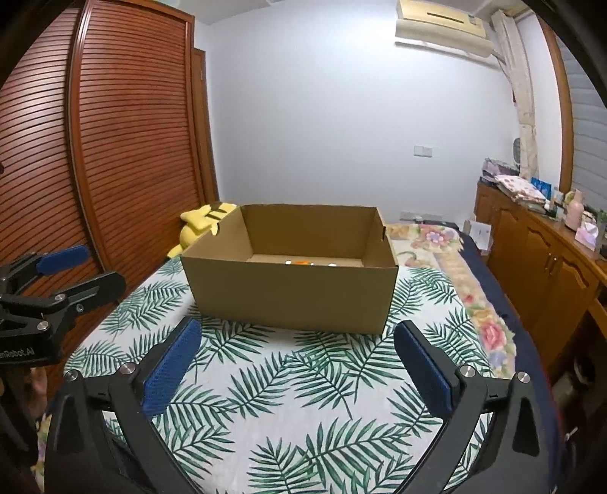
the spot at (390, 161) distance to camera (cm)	178.1
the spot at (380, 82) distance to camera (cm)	145.9
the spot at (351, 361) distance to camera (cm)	28.5
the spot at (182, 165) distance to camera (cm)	103.9
